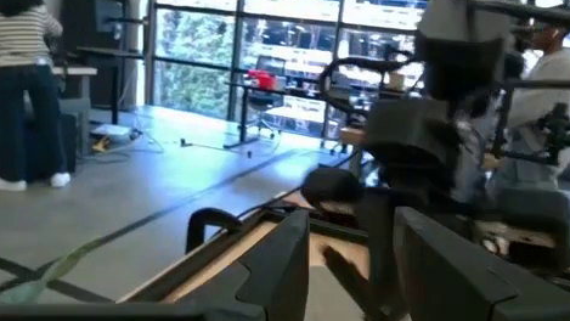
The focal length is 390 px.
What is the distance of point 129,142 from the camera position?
464.8cm

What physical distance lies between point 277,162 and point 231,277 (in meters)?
4.605

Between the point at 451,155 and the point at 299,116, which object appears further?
the point at 299,116

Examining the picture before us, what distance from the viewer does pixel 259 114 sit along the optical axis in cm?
537.7

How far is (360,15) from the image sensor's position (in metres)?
4.668

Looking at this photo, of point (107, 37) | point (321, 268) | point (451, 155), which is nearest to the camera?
point (451, 155)

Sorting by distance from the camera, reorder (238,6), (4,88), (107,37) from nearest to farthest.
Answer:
(4,88), (107,37), (238,6)

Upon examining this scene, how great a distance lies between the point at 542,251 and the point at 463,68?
4.96 inches

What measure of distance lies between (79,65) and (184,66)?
1955 mm

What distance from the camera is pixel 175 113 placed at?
566.6 centimetres

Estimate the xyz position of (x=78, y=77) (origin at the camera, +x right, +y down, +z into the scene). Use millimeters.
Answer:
(-1853, -751, 3666)

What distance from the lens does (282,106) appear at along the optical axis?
5.256 m

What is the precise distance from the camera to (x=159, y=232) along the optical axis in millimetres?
2600

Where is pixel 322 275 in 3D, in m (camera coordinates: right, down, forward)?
(0.047, 0.141, 0.482)

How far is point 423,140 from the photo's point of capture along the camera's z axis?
0.782 ft

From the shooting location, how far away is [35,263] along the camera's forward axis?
2130 mm

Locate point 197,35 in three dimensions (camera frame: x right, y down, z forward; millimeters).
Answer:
(-1164, -1676, 5369)

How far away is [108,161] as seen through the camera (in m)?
3.961

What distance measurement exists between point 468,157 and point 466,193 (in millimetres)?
24

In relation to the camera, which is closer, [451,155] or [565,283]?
[451,155]

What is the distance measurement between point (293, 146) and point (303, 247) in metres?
5.215

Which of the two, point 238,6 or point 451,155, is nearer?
point 451,155

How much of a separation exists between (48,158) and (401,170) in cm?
354.7
